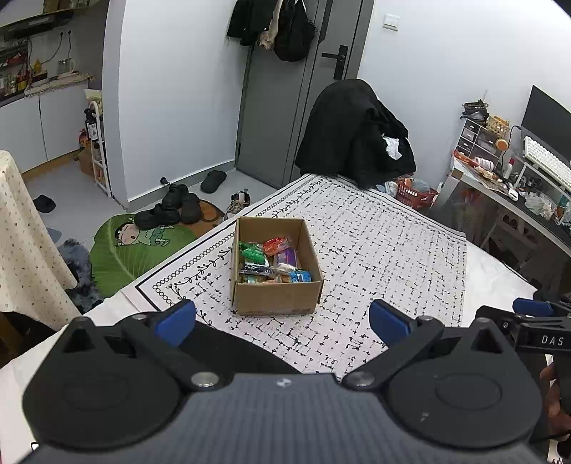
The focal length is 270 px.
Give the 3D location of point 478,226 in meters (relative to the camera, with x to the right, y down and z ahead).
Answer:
(0.925, -0.056, 1.009)

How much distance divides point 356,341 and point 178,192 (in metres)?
1.344

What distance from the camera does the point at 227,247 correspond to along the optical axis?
0.630 meters

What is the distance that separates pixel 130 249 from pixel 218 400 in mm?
1316

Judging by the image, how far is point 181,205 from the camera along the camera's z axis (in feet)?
4.695

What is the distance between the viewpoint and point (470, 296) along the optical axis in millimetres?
597

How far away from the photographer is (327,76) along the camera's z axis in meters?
1.293

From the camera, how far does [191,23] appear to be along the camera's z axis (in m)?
1.023

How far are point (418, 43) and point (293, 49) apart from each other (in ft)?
2.253

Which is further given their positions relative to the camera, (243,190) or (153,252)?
(243,190)

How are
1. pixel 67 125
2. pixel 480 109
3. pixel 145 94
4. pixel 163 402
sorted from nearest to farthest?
1. pixel 163 402
2. pixel 480 109
3. pixel 145 94
4. pixel 67 125

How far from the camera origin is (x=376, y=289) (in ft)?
1.890

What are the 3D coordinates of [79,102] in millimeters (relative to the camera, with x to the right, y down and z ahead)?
(-1770, -1177, 1558)

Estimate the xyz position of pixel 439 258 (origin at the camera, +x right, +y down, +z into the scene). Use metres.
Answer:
(0.472, 0.063, 0.698)

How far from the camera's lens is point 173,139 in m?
1.404

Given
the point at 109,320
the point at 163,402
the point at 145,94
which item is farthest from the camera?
the point at 145,94

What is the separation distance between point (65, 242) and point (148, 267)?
56.3 cm

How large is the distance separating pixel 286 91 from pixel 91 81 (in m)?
1.706

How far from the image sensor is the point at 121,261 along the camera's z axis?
1.076 m

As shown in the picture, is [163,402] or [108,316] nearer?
[163,402]

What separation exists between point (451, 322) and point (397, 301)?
160 mm

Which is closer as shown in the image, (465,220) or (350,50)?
(465,220)

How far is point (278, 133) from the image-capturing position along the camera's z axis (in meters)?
1.657
